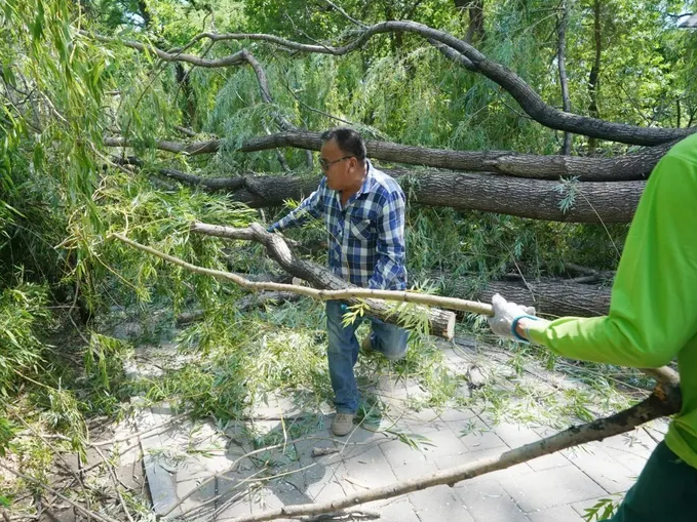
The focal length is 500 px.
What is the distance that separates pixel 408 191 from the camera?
4257mm

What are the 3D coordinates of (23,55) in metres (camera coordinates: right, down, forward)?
(-1.50, -0.95, 2.25)

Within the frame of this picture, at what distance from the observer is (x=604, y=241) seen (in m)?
4.55

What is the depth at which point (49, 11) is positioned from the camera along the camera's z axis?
1947mm

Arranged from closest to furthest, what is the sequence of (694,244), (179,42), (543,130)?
(694,244) → (543,130) → (179,42)

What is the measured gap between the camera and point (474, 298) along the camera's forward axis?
4.10 metres

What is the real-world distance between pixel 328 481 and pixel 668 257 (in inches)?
79.1

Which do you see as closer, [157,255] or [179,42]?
[157,255]

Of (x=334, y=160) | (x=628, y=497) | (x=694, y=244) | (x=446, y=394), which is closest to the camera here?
(x=694, y=244)

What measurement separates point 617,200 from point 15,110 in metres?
3.90

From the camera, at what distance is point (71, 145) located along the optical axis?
247 centimetres

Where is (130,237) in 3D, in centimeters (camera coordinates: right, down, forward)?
(-130, -14, 294)

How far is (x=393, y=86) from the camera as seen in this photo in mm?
5093

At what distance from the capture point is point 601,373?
131 inches

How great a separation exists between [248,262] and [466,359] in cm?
199

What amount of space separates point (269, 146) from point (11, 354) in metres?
3.01

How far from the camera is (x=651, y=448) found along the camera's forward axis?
2729 mm

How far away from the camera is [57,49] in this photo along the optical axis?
2.01 meters

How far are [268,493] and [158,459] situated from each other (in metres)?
0.68

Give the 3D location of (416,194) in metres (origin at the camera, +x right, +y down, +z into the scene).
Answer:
(0.56, -0.56, 4.27)

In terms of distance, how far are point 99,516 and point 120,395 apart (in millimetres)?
1151

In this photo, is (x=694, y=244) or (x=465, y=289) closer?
(x=694, y=244)

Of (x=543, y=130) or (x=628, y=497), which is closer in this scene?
(x=628, y=497)
